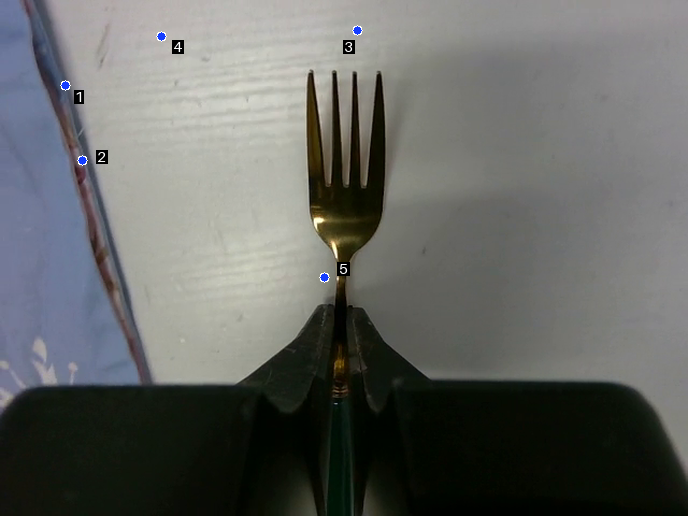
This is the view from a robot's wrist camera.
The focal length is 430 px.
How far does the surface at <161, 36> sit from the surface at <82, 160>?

49 mm.

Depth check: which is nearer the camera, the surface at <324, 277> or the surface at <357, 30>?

The surface at <357, 30>.

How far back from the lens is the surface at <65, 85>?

132 mm.

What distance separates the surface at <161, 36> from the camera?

125 mm.

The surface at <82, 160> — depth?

138 mm.

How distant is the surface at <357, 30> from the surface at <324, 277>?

77 mm.

